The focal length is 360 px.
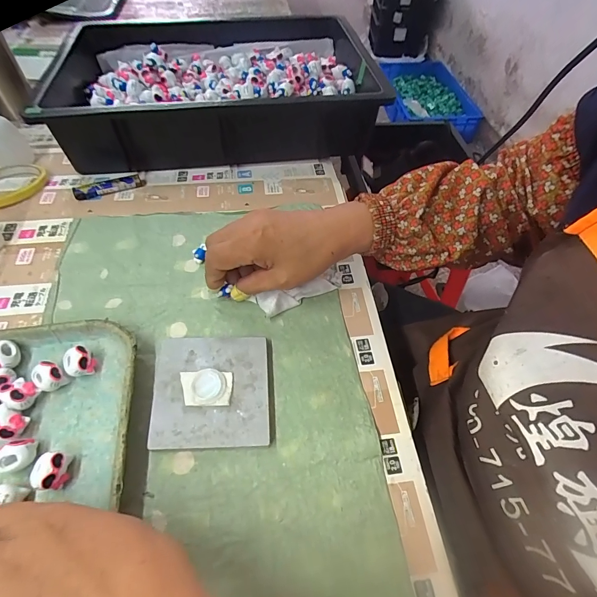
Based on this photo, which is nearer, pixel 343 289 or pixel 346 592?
pixel 346 592

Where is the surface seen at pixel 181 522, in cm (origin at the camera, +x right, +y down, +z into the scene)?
(-8.7, 16.6, 26.5)

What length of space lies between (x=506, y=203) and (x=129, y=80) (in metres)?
0.522

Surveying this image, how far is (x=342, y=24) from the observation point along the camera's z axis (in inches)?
23.29

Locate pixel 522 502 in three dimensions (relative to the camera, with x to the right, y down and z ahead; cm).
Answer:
(15.0, 13.7, 23.8)

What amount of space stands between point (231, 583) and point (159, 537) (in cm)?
8.2

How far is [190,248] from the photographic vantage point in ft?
1.341

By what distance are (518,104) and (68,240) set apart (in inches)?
72.14

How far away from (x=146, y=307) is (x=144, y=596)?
0.817ft

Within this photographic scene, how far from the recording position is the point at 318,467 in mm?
289

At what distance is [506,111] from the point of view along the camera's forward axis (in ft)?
5.215

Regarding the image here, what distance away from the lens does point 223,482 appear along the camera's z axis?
28.2 centimetres

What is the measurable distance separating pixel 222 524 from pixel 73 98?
1.975ft

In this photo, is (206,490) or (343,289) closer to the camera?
(206,490)

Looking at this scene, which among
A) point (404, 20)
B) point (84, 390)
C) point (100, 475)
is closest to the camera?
point (100, 475)

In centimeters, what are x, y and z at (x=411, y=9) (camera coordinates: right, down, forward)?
(58.0, -147.8, 182.7)

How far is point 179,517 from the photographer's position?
0.873ft

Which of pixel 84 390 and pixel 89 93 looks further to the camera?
pixel 89 93

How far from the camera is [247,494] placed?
0.277m

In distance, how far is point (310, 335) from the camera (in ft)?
1.172

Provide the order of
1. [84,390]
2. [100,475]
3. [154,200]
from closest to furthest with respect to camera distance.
1. [100,475]
2. [84,390]
3. [154,200]

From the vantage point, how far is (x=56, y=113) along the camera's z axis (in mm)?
406

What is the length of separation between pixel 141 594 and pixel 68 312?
0.889 feet
